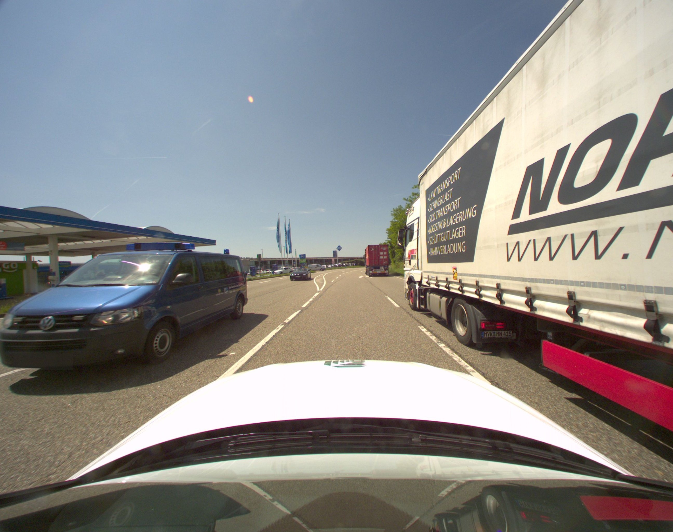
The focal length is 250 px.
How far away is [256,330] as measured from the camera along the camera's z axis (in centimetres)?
609

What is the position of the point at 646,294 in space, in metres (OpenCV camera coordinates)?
(2.15, 0.21, 1.77)

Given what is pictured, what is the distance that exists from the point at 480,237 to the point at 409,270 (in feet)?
16.1

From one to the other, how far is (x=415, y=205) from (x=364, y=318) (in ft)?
12.7

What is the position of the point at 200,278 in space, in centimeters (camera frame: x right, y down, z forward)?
(-291, 28, 520)

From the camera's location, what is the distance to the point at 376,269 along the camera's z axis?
30242 millimetres

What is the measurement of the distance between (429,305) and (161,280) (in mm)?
6204

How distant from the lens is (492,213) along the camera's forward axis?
11.3 feet

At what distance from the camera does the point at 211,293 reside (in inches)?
229

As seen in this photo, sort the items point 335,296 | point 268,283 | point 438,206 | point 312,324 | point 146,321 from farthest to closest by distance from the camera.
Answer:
point 268,283 → point 335,296 → point 312,324 → point 438,206 → point 146,321

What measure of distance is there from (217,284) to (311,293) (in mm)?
7986

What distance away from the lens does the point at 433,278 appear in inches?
233

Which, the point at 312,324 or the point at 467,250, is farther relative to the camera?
the point at 312,324

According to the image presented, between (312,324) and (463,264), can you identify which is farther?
(312,324)

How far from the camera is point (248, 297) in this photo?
8.41 meters

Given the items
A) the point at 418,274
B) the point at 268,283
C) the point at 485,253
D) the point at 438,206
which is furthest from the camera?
the point at 268,283

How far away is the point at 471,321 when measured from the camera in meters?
4.62

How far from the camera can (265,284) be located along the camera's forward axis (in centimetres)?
2182

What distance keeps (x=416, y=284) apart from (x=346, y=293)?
652cm

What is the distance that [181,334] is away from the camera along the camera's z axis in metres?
4.73

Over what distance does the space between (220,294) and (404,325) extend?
4.70 meters

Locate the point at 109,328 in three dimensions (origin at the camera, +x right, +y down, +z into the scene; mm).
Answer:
(-3748, 1025, 4075)

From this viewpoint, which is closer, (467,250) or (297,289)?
(467,250)
